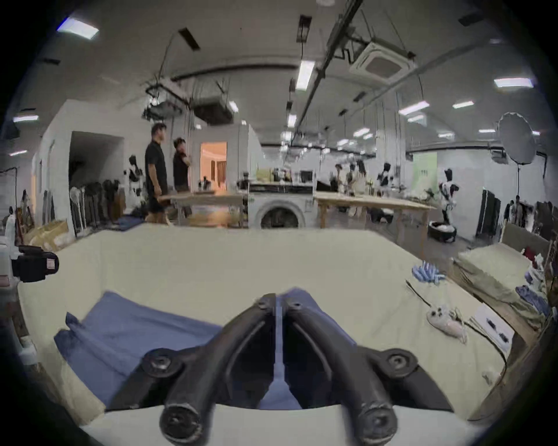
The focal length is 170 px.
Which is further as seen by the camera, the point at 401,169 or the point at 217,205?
the point at 401,169

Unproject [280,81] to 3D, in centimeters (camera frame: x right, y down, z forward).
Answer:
(7.5, -585.0, 519.8)

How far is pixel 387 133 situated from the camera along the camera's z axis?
16.088 feet

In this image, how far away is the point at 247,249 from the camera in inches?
28.60

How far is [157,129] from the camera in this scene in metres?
1.58

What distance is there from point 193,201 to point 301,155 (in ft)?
24.81

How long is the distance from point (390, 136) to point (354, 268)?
6.89m

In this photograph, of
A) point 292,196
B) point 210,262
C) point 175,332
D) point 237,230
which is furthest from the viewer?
point 292,196

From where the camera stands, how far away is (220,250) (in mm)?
694

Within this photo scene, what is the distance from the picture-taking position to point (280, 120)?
24.618 ft

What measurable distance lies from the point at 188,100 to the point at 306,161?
6.11 m

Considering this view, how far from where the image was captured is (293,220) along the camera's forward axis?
5.048 ft

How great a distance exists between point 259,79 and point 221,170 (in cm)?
414.9

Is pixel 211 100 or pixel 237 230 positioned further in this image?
pixel 211 100

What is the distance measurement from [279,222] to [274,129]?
25.822 feet

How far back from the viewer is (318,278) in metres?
0.51

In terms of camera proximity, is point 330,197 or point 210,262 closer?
point 210,262

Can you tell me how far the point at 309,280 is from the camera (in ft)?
1.64

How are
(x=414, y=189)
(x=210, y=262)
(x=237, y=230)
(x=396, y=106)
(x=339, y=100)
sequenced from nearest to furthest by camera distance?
1. (x=210, y=262)
2. (x=237, y=230)
3. (x=414, y=189)
4. (x=396, y=106)
5. (x=339, y=100)

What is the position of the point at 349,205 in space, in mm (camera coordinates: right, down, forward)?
(656, -163, 1454)

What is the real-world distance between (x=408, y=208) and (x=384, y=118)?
5.81 m

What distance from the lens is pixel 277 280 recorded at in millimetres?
501

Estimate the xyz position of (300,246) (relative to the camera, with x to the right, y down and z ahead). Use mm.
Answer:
(101, 112, 786)
